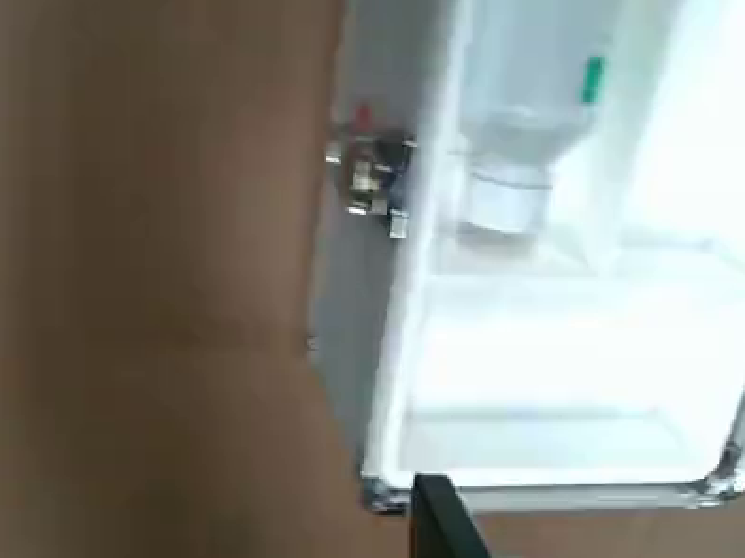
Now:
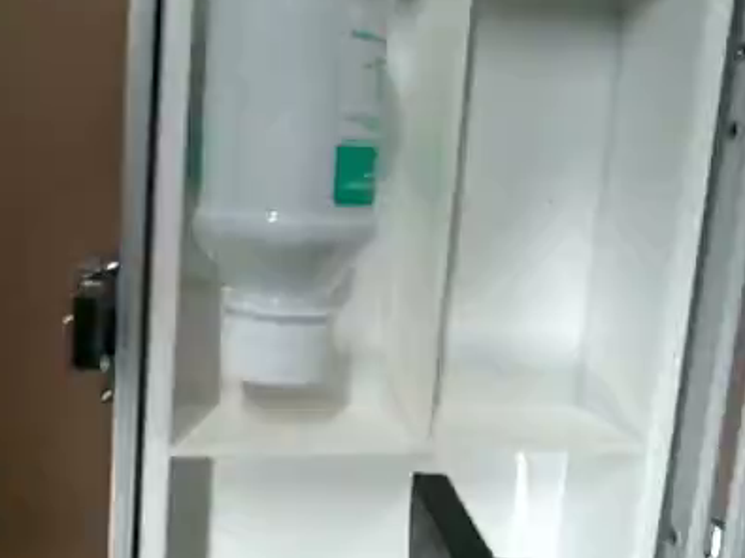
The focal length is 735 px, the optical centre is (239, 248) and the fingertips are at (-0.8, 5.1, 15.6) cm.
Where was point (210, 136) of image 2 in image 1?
[482, 46]
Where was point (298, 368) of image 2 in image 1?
[525, 222]
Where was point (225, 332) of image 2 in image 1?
[472, 191]
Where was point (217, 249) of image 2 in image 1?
[474, 131]
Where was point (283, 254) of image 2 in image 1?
[528, 138]
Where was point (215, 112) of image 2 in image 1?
[489, 25]
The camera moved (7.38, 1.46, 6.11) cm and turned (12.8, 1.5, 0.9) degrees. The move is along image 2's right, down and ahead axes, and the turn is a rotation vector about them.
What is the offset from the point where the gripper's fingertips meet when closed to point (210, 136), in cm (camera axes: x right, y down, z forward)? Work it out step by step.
Same point in image 1: (482, 46)
Lens distortion: small
Corrected for the turn = (482, 46) rotated by (-12.8, -1.5, -0.9) degrees = (451, 213)
Shift in x = 451 - 210 = 241 px
Pixels from centre = 451 - 239 = 212 px
Depth = (focal length × move right - pixels from centre × move ahead) / shift = (735 × 7.38 - 212 × 6.11) / 241 = (5424.3 - 1295.32) / 241 = 4128.98 / 241 = 17.1 cm
Right of the camera = (x - centre x) × depth / focal length = (210 - 239) × 17.1 / 735 = -0.7 cm
Down from the camera = (y - centre y) × depth / focal length = (136 - 248) × 17.1 / 735 = -2.6 cm
Offset = (right, down, depth) - fingertips = (-0.7, -2.6, 17.1) - (-0.8, 5.1, 15.6) = (0.1, -7.7, 1.5) cm
Is that point where the fingertips would close? no
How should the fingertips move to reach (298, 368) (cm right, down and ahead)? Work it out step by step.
Same point in image 1: (525, 222)
Lens distortion: small
Corrected for the turn = (525, 222) rotated by (-12.8, -1.5, -0.9) degrees = (508, 383)
Shift in x = 508 - 298 = 210 px
Pixels from centre = 508 - 239 = 269 px
Depth = (focal length × move right - pixels from centre × move ahead) / shift = (735 × 7.38 - 269 × 6.11) / 210 = (5424.3 - 1643.59) / 210 = 3780.71 / 210 = 18.0 cm
Right of the camera = (x - centre x) × depth / focal length = (298 - 239) × 18.0 / 735 = 1.4 cm
Down from the camera = (y - centre y) × depth / focal length = (368 - 248) × 18.0 / 735 = 2.9 cm
Offset = (right, down, depth) - fingertips = (1.4, 2.9, 18.0) - (-0.8, 5.1, 15.6) = (2.2, -2.2, 2.4) cm
Is that point where the fingertips would close? no
